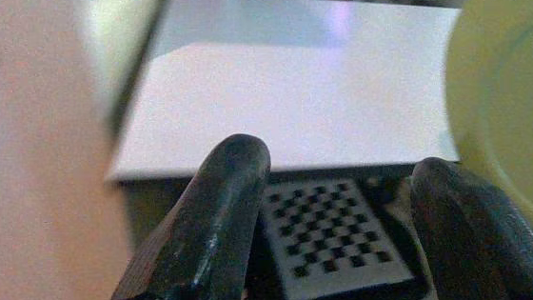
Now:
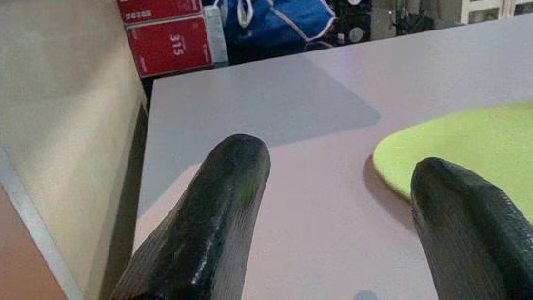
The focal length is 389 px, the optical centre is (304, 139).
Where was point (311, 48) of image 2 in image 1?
out of view
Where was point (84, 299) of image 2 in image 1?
[100, 97]
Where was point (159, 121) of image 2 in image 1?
[171, 16]
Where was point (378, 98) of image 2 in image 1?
[348, 38]
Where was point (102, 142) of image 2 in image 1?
[127, 12]
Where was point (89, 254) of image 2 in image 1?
[108, 75]
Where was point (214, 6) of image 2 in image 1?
out of view
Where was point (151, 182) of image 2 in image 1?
[158, 48]
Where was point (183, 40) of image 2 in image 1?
out of view
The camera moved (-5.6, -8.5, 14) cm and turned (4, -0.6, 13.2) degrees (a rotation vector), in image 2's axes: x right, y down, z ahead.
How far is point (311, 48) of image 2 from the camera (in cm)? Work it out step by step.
In image 1: out of view, so can't triangulate
Depth by eye: about 93.5 cm
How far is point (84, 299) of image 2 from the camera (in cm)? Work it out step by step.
In image 1: (100, 97)
Lens distortion: small
With the camera's turn undone = (100, 97) rotated by (-4, 0.6, -13.2) degrees = (104, 171)
Parallax in y = 171 - 299 = -128 px
Pixels from centre = 171 - 139 = 32 px
Depth = (focal length * move down - pixels from centre * move ahead) / parallax = (389 * (-8.5) - 32 * 14) / (-128) = (-3306.5 - 448) / (-128) = -3754.5 / (-128) = 29.3 cm
